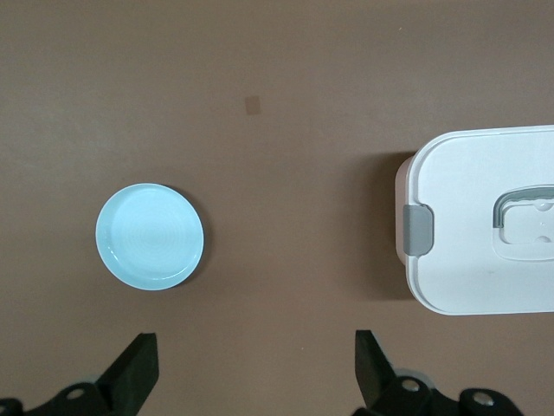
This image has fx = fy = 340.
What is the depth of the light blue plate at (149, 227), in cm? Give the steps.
Actual size: about 18.7 cm
Edges: (96, 237), (202, 237)
Size in the image = 202 - 96 = 106 px
Depth = focal length * actual size / size in the image = 340 * 18.7 / 106 = 60.0 cm
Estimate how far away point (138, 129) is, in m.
0.564
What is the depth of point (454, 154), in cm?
40.6
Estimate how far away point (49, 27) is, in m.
0.545
